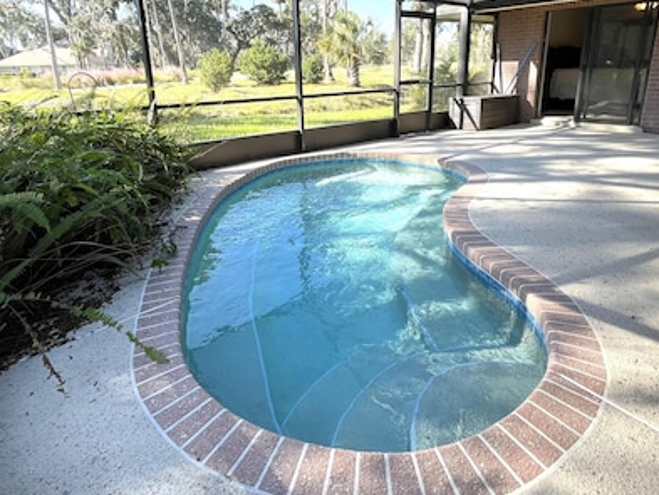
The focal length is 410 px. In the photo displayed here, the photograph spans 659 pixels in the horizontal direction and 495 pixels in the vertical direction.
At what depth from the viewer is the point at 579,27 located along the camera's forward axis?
9.19 meters

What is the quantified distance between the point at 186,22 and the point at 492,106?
1583 centimetres

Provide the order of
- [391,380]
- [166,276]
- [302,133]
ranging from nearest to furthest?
[391,380]
[166,276]
[302,133]

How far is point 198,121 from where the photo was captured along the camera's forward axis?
650 centimetres

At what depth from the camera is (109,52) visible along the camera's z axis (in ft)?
60.7

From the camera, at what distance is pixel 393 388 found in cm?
241

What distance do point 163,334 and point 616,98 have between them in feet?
30.2

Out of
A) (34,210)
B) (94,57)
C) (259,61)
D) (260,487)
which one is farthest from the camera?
(94,57)

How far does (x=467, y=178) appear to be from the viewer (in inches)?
215

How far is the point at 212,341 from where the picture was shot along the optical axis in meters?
2.86

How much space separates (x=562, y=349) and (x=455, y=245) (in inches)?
57.8

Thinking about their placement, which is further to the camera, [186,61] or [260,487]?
[186,61]

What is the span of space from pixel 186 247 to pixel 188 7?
62.6 ft

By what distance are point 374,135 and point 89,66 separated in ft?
55.4

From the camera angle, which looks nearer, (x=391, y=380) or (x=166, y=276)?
(x=391, y=380)

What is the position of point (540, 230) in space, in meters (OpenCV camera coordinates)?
(1.81, -0.18, 3.57)

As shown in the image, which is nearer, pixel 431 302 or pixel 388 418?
pixel 388 418

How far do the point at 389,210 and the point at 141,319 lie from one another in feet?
10.3

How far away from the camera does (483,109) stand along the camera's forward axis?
842 cm

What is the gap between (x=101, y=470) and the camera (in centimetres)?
167

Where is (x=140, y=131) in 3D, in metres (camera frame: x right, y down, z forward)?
(-2.03, -1.27, 4.32)

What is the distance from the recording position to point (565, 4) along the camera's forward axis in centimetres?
771

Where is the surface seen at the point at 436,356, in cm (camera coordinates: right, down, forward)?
(65, 63, 263)
